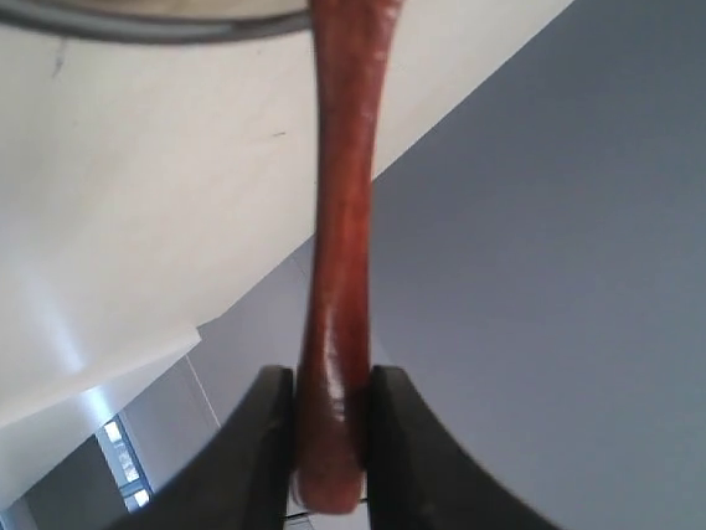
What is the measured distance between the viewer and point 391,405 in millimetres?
99

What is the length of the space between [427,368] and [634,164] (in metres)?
0.375

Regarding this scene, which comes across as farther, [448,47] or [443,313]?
[443,313]

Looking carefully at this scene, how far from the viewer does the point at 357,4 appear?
0.079 metres

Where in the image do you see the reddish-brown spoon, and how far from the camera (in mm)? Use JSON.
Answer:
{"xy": [345, 212], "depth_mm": 92}

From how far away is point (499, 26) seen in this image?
0.337 metres

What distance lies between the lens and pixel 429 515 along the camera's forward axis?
0.071m

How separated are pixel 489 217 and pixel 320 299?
0.625 m

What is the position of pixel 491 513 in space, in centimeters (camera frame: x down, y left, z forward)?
(2.8, -1.6, 7.2)

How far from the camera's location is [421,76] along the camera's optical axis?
1.117 feet

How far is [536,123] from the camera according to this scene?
0.636m

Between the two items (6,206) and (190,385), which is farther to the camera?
(190,385)

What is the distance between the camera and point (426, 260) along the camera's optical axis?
770mm

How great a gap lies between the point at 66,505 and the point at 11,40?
206.7cm

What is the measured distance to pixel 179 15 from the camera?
0.178m

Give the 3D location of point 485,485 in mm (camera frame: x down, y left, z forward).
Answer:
(28, -17, 79)

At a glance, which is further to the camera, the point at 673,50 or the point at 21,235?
the point at 673,50

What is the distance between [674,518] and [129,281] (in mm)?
622
